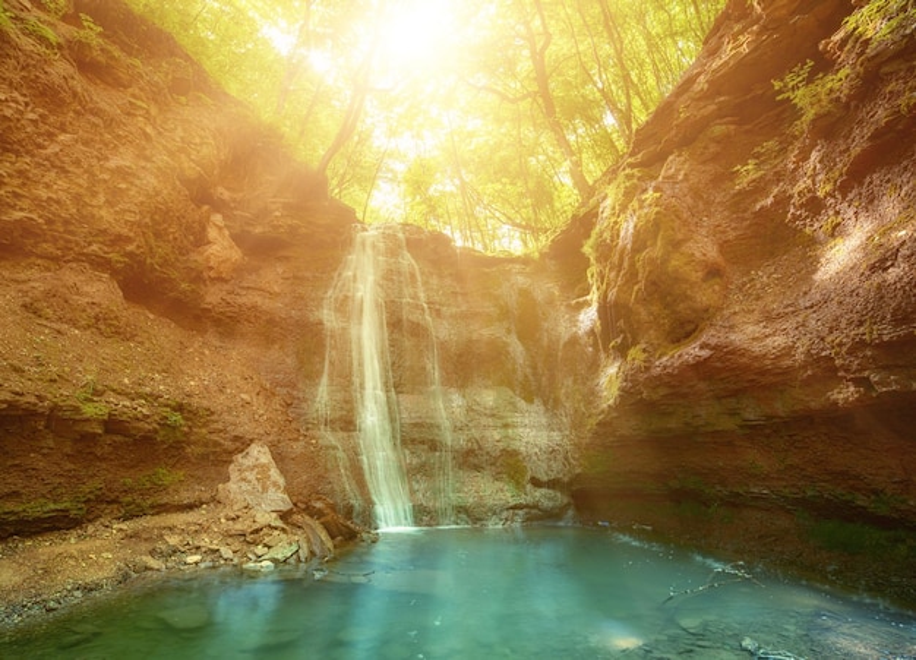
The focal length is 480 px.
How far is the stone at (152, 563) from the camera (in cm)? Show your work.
Endpoints: (138, 561), (166, 565)
True size ≈ 39.9 cm
Size in the image = sqrt((166 - 138)^2 + (565 - 561)^2) = 28 px
Depth = focal length * true size / size in the image = 480 * 39.9 / 28 = 684.0 cm
